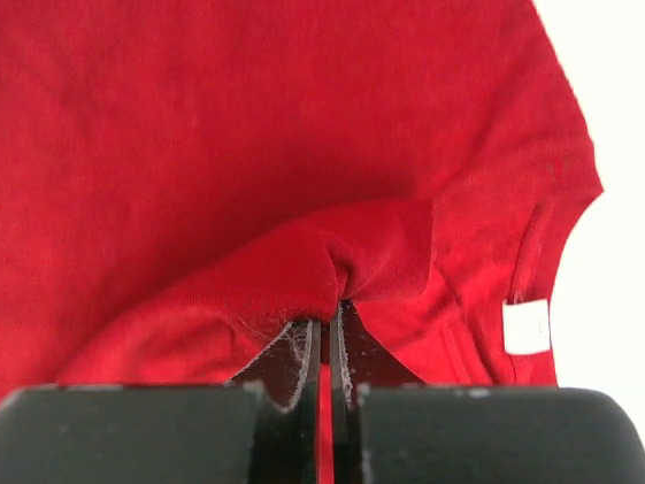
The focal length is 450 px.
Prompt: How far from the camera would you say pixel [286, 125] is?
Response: 17.6cm.

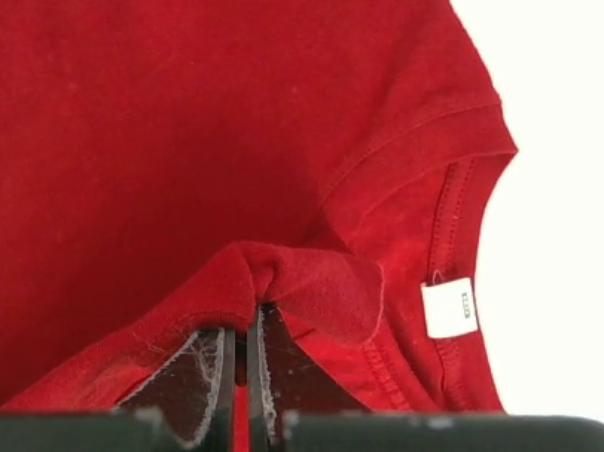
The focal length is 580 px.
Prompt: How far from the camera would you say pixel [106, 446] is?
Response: 3.2cm.

